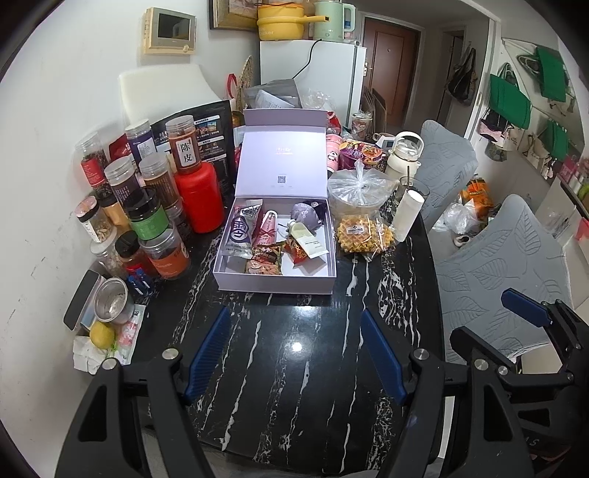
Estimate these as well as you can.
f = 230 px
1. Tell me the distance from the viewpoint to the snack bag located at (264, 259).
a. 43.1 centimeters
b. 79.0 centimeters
a
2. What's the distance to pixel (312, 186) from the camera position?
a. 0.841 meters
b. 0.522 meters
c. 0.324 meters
b
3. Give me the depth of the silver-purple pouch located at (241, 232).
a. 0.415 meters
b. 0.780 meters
a
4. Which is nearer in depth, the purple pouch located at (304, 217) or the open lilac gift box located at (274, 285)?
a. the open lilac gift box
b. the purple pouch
a
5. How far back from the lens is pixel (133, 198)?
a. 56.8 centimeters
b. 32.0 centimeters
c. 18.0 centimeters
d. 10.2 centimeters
b
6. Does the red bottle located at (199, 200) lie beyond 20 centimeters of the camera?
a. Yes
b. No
a
